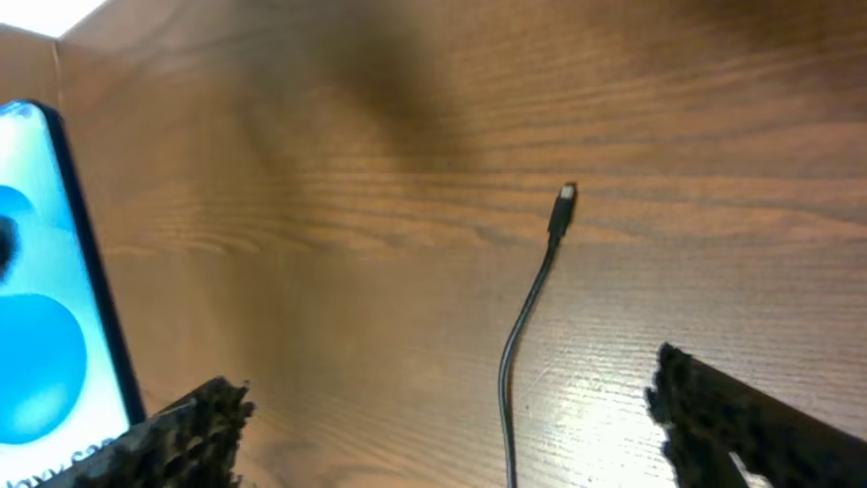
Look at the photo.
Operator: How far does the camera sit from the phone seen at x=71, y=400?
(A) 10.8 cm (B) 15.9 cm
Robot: B
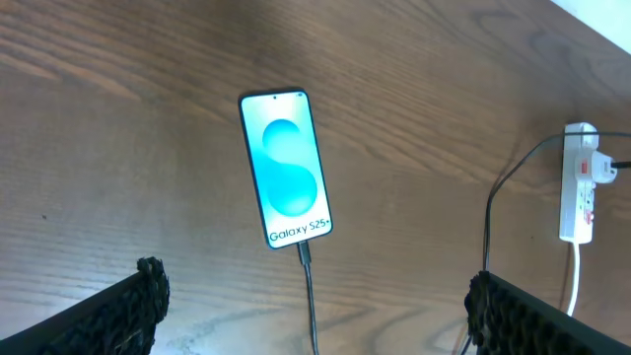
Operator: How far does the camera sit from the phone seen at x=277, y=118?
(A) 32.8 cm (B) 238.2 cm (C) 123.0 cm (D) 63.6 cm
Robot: A
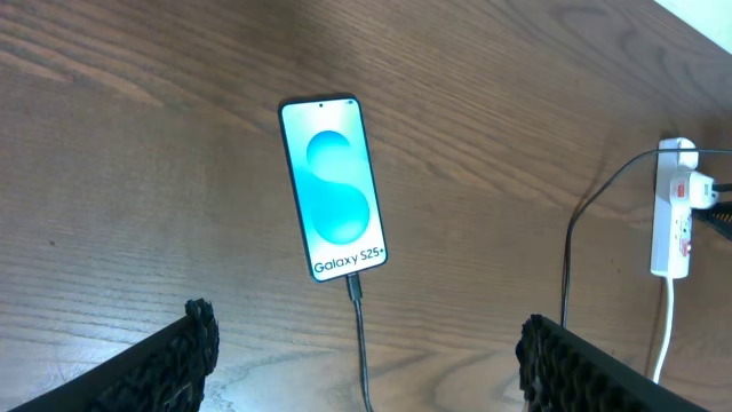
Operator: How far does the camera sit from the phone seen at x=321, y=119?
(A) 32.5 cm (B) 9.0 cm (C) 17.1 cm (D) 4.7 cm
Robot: A
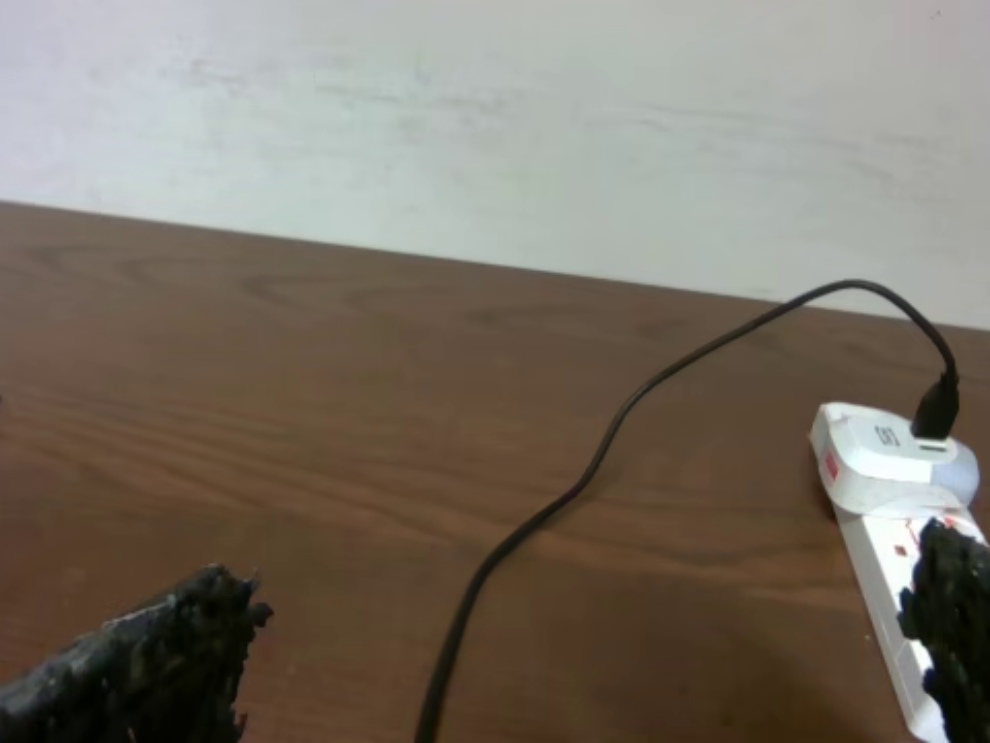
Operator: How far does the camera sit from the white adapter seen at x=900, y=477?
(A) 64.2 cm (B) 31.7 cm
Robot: B
